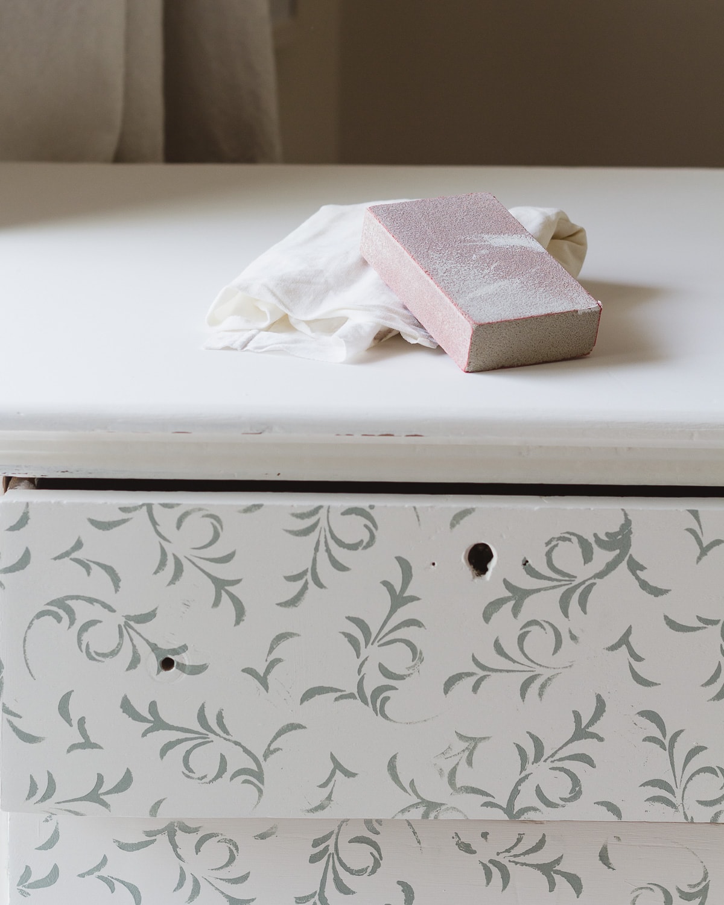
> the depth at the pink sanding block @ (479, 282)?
62 centimeters
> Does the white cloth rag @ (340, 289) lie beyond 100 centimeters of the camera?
No
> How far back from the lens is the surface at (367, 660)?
61 centimeters
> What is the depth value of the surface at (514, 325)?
61 centimeters
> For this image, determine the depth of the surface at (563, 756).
63 centimeters
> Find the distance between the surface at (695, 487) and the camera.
63 centimeters
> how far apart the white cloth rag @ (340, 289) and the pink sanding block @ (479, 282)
7 centimeters
